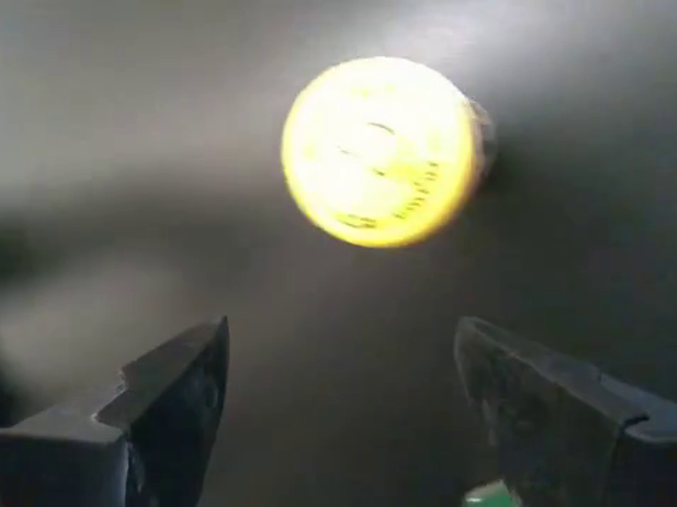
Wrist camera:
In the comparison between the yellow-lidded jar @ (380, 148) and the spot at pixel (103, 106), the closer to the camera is the yellow-lidded jar @ (380, 148).
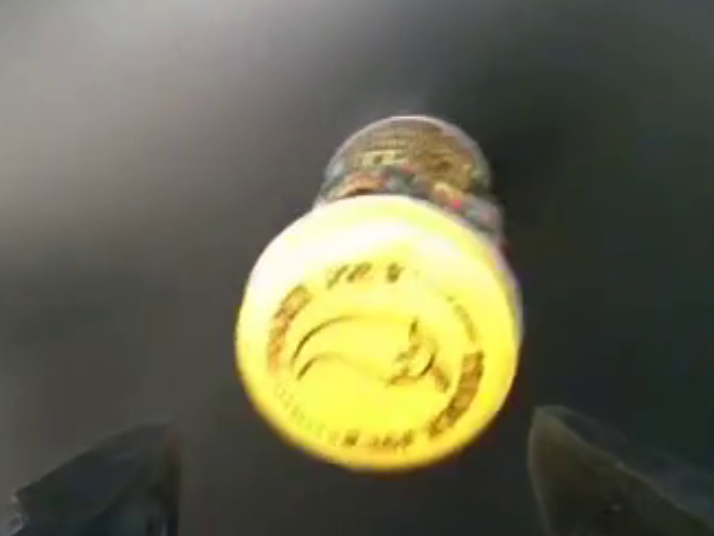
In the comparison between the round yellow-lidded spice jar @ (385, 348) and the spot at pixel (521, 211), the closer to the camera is the round yellow-lidded spice jar @ (385, 348).
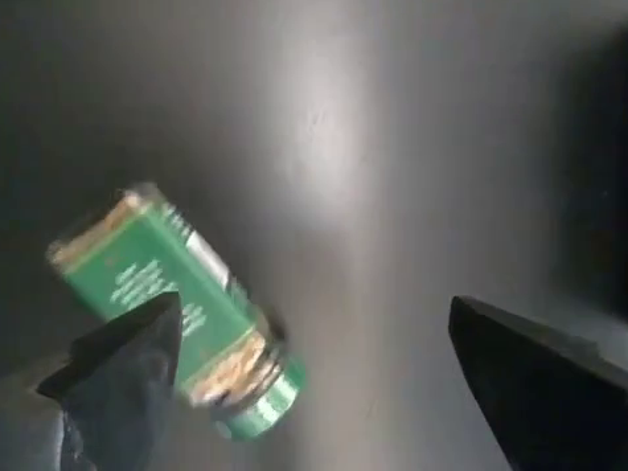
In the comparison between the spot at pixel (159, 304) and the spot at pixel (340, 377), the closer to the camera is the spot at pixel (159, 304).
